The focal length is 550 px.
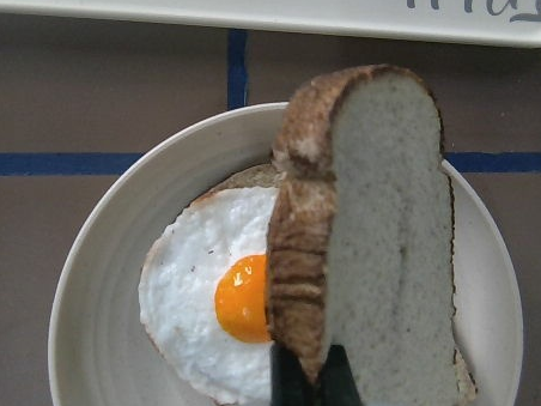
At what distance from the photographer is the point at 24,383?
24.2 centimetres

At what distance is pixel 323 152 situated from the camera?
0.442 feet

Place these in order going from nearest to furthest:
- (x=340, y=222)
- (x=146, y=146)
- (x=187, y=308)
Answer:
(x=340, y=222)
(x=187, y=308)
(x=146, y=146)

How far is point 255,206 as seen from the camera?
0.759 ft

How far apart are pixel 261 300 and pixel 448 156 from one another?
11.7 cm

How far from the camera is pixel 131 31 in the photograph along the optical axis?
0.25m

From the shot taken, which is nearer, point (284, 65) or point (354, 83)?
point (354, 83)

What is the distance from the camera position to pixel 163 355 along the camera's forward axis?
0.23 meters

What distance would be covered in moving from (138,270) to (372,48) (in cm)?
14.8

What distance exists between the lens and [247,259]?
225mm

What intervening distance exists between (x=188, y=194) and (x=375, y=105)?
0.11 m

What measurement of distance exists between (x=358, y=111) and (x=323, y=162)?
0.069 ft

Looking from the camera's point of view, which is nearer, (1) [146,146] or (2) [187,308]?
(2) [187,308]

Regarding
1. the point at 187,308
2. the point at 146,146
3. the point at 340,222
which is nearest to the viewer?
the point at 340,222

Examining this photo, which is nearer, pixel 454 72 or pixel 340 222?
pixel 340 222

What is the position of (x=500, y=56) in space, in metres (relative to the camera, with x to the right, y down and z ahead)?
(0.114, -0.072, 0.270)

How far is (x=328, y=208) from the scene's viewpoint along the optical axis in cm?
13.5

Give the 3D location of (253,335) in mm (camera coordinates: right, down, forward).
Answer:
(-7, 52, 222)

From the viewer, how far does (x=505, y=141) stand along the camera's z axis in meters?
0.27

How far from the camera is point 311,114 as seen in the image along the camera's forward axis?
0.14 metres

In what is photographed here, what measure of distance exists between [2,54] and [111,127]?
56 millimetres

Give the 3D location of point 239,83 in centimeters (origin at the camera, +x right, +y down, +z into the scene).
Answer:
(-1.4, -5.5, 25.3)
